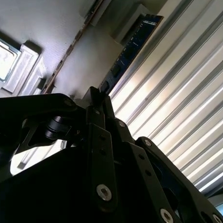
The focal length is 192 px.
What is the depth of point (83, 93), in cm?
21.1
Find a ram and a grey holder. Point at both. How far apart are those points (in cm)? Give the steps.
Ram: pixel (131, 50), depth ≈ 13.2 cm
Grey holder: pixel (27, 63), depth ≈ 18.3 cm
Gap across the image ≈ 8.8 cm
Depth gap = 18.3 - 13.2 = 5.1 cm
Total distance = sqrt(gap across the image^2 + depth gap^2) = sqrt(8.8^2 + 5.1^2) = 10.2 cm
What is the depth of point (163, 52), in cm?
19.9
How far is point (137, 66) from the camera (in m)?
0.205
